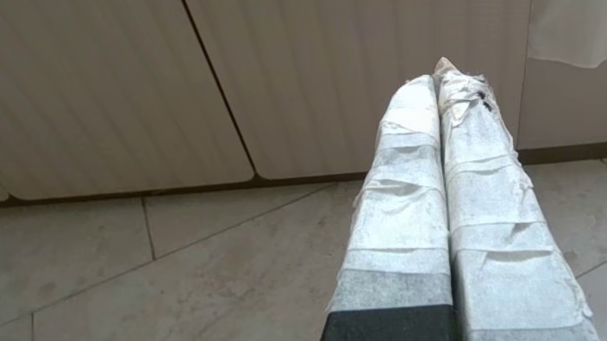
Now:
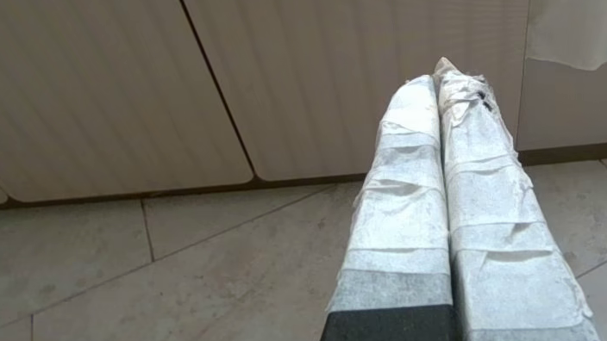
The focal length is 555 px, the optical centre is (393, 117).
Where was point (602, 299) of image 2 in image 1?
[602, 298]
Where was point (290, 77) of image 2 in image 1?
[291, 76]
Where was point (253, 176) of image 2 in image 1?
[254, 174]
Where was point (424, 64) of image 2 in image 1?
[425, 63]
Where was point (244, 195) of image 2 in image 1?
[245, 194]
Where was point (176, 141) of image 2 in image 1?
[177, 140]
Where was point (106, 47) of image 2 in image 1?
[107, 46]
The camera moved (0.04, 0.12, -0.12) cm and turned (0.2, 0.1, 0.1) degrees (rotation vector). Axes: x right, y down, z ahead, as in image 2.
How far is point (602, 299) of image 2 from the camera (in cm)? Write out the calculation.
Same point in image 1: (602, 298)
Lens distortion: small
With the camera's turn undone = (602, 298) rotated by (-0.2, -0.1, -0.1) degrees = (601, 300)
Disparity in x = 601 - 602 = -1 px, too small to triangulate
Estimated depth ~ 73.7 cm
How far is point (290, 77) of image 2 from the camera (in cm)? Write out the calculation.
Same point in image 1: (291, 76)
Lens distortion: small
With the camera's turn undone = (291, 76) rotated by (-0.2, -0.1, -0.1) degrees = (290, 78)
Disparity in y = 78 - 77 = 1 px, too small to triangulate
Estimated depth ~ 73.8 cm
